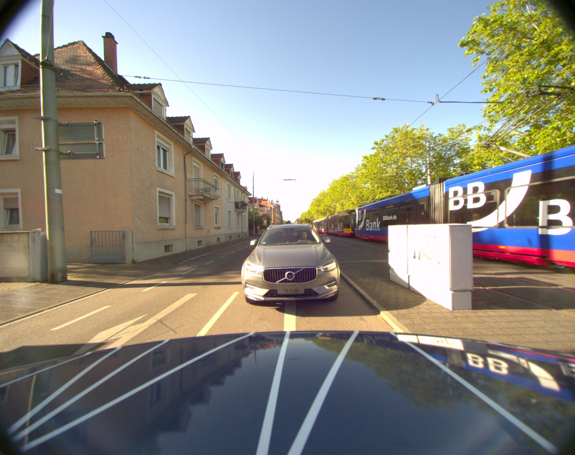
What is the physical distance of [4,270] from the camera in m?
5.81

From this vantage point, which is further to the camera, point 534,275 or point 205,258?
point 205,258

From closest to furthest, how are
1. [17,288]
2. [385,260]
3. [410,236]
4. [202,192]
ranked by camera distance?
[410,236] < [17,288] < [385,260] < [202,192]

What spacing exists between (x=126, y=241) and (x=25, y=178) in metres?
5.54

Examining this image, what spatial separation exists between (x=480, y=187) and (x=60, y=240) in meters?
13.7

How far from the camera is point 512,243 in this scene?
615cm

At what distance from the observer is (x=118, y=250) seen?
29.7 feet

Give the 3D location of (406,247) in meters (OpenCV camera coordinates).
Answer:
(2.54, 0.39, 4.36)

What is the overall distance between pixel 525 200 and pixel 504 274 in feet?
7.37

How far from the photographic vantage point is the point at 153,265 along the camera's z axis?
9.58m

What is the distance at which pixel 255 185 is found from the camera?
123ft

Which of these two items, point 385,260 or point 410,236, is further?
point 385,260

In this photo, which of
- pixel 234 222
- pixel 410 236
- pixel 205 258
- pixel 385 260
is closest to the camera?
pixel 410 236

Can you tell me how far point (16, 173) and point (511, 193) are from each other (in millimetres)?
19592

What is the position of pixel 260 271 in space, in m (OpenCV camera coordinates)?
(-0.49, 0.73, 3.56)

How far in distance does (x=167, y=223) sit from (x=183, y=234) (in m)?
1.53

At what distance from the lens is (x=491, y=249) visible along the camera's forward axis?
267 inches

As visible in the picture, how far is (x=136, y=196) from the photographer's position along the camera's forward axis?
31.4 ft

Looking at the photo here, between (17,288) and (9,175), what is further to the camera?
(9,175)

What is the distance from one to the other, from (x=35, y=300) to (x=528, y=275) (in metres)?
13.2

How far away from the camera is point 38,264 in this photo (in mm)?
5799

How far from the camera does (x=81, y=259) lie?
9238mm

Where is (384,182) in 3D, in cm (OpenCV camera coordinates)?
(1496, -737, 3152)
